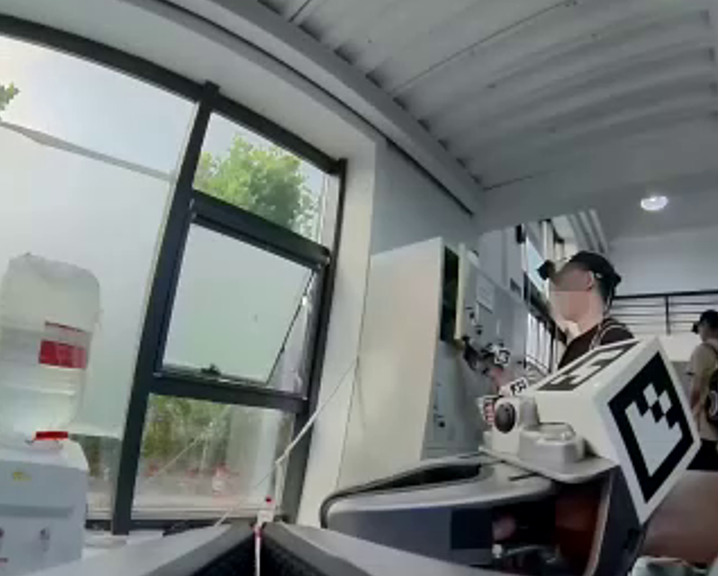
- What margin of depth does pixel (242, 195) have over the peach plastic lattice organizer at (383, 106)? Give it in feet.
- I can't spot any peach plastic lattice organizer.
- I'd like the distance from the camera to pixel (561, 251). Give it in feet.
- Roughly 21.5 ft.
- At which pixel can you see the dispenser, and how far away, in feet?
- (19, 507), 1.3 ft
- How far is pixel (77, 136) to pixel (497, 247)? Give it in feet.
- Roughly 10.6 ft.
